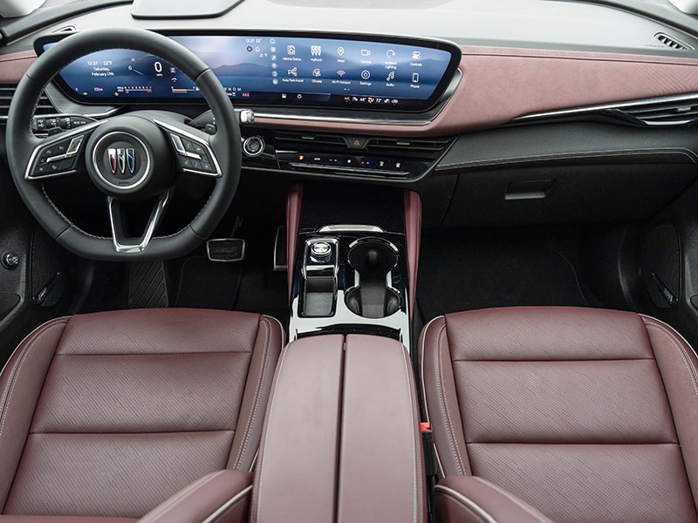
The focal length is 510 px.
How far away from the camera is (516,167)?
4.37 feet

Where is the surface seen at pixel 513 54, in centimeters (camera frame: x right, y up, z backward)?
(39, 49, -121)

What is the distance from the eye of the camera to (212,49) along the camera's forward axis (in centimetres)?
118

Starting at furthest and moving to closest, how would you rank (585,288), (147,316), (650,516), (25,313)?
(585,288) > (25,313) > (147,316) > (650,516)

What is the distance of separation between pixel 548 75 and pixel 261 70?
682 millimetres

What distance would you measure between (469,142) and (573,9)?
1.57 feet

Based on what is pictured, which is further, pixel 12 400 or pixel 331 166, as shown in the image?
pixel 331 166

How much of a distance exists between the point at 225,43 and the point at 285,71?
0.49 feet

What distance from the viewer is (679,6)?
1338 mm

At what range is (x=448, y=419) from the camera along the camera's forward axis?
39.1 inches

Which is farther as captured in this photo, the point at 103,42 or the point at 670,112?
the point at 670,112

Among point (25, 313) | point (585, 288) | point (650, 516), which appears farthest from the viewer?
point (585, 288)

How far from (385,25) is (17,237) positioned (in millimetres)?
1177

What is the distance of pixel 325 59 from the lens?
1.18 metres

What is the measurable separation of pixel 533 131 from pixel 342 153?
1.59ft

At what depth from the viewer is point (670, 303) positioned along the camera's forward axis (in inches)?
60.0

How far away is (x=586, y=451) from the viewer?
949mm

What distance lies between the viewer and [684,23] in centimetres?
129

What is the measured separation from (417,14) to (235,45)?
0.48 metres

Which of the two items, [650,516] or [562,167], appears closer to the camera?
[650,516]

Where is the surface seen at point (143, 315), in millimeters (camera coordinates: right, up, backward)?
(-476, -124, -1175)

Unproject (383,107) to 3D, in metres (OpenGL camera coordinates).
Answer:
(0.08, 0.37, -1.23)

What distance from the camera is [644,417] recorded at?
3.25 feet
